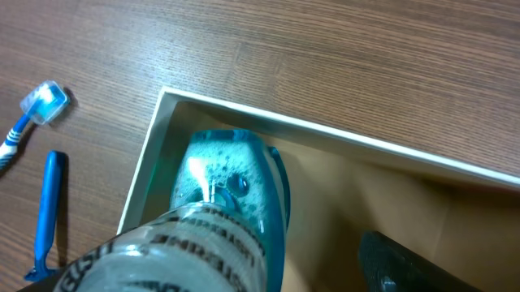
To close up the packing gap between the gripper and the toothbrush seen at [45, 101], which direction should the toothbrush seen at [45, 101] be pushed, as seen from the camera, left or right?
A: left B: right

B: right

Suppose a robot must pull the toothbrush seen at [45, 101], not push it, so it lines up with the image centre. Which side of the toothbrush seen at [45, 101] should the gripper hold, right or left?
A: left B: right

B: right

